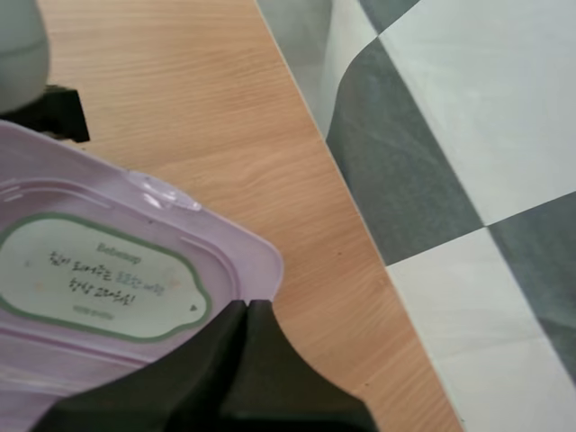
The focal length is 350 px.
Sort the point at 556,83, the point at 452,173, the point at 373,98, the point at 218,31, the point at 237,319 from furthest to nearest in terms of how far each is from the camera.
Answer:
1. the point at 218,31
2. the point at 373,98
3. the point at 452,173
4. the point at 556,83
5. the point at 237,319

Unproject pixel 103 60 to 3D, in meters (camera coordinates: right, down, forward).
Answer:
(-0.131, -0.111, 0.241)

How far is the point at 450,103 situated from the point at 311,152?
0.109 metres

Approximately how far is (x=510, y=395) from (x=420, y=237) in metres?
0.123

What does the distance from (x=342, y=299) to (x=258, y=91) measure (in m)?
0.180

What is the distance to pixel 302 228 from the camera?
0.858 feet

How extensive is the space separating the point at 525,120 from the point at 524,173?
0.104ft

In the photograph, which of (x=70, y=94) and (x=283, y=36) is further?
(x=283, y=36)

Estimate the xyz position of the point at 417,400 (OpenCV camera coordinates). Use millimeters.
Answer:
(92, 131, 251)

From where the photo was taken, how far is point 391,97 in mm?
258

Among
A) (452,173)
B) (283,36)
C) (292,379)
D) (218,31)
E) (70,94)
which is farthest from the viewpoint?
(283,36)

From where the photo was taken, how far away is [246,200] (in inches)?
9.86

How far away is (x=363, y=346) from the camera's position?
24.8 centimetres

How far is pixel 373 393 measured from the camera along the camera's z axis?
0.785 feet

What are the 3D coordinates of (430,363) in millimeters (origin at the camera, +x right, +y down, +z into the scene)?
(108, 111, 267)

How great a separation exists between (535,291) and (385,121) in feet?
0.501

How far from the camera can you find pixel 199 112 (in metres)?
0.259

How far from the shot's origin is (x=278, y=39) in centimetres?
33.8

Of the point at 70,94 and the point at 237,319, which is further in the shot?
the point at 70,94

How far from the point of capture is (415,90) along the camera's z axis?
0.246m

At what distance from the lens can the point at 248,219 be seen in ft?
0.807

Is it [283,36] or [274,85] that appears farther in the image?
[283,36]

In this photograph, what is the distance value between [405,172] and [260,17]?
19.7 centimetres
